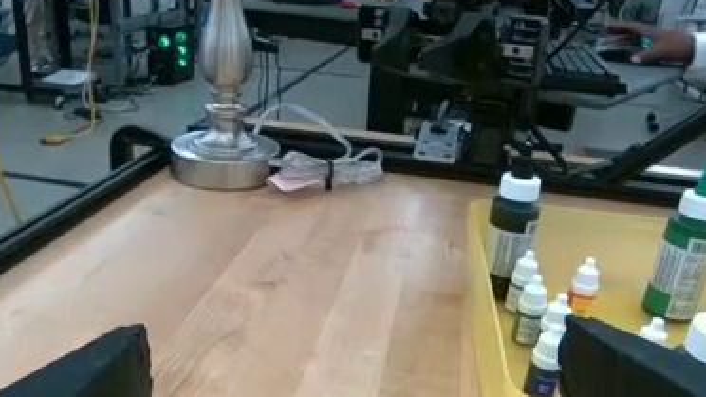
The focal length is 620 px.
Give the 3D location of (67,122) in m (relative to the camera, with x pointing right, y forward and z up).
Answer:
(-1.713, 3.554, 0.457)

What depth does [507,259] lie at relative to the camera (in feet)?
1.526

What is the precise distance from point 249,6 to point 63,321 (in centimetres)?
96.2

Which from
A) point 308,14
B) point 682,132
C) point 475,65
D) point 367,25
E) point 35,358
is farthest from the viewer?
point 308,14

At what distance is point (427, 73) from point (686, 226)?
22.3 cm

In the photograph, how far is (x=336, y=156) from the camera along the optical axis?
2.444 ft

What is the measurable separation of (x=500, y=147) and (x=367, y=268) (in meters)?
0.292

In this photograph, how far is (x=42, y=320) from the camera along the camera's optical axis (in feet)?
1.334

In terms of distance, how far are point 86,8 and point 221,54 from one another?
3.758 m

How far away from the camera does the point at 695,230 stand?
1.481 feet

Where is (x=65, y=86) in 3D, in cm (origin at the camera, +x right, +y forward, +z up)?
(-179.6, 370.7, 70.1)

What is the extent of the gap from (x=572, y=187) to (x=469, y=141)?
126 millimetres

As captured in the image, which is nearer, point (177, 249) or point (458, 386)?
point (458, 386)

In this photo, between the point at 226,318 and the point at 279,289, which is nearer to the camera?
the point at 226,318

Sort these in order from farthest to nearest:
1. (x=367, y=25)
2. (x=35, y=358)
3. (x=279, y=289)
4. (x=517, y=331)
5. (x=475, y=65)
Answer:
(x=367, y=25) > (x=475, y=65) > (x=279, y=289) > (x=517, y=331) > (x=35, y=358)

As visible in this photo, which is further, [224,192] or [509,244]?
[224,192]

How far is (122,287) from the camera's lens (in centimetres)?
45.7

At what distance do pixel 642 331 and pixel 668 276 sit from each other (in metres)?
0.060

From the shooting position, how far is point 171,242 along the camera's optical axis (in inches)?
20.99

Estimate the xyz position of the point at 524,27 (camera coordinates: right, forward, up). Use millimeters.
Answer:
(141, 532, 141)

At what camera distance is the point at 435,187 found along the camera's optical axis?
0.725 m

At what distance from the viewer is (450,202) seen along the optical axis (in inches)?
26.87

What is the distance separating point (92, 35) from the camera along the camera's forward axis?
12.040 ft
